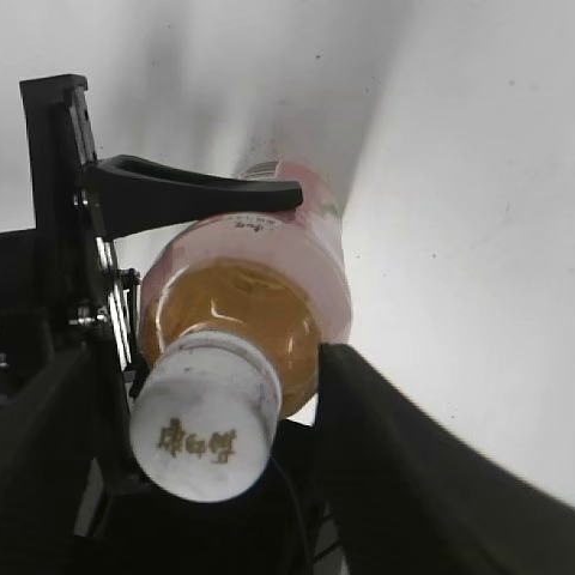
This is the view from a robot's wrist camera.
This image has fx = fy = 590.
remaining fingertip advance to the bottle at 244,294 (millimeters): 28
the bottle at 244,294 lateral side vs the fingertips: right
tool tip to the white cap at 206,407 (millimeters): 11
